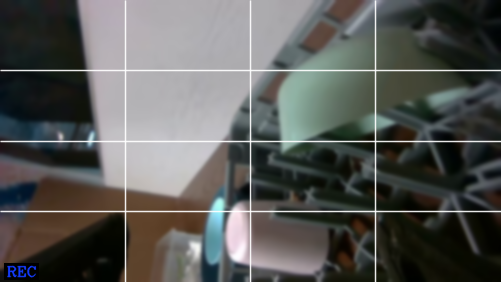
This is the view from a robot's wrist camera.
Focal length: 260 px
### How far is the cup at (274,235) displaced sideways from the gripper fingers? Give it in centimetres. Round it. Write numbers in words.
two centimetres to the right

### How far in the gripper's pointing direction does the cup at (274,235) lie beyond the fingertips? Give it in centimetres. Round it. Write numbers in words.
ten centimetres

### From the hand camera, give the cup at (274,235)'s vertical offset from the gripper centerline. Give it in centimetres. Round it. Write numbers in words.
ten centimetres down

